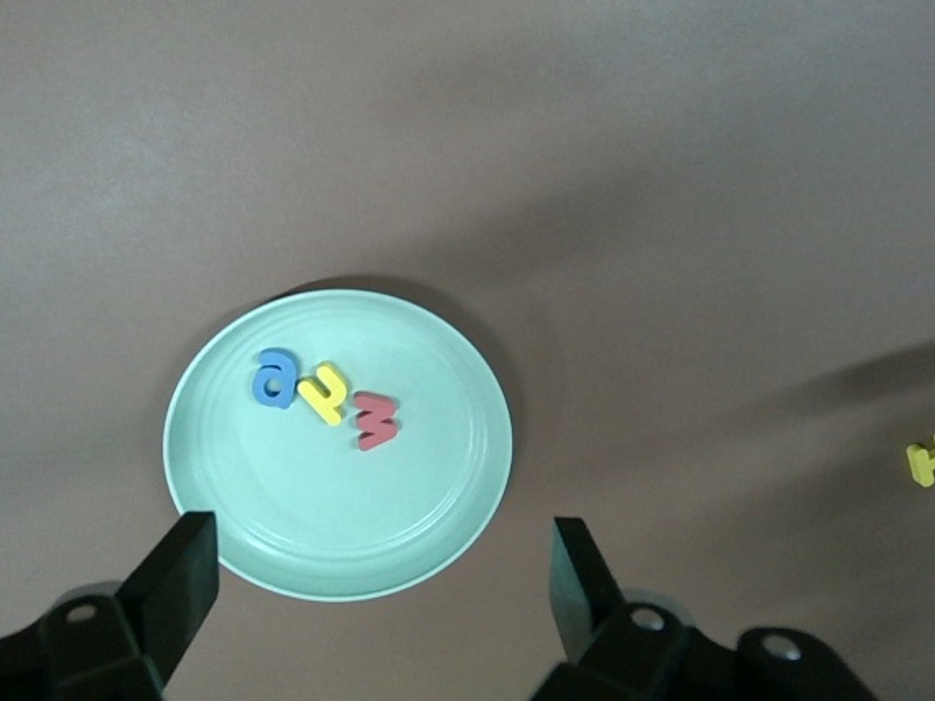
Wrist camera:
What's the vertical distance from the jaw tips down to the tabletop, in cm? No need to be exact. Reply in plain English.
The tool tip's height over the tabletop is 22 cm.
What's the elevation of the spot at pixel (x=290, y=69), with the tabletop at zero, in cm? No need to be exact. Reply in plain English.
Measured up from the tabletop, the spot at pixel (x=290, y=69) is at 0 cm.
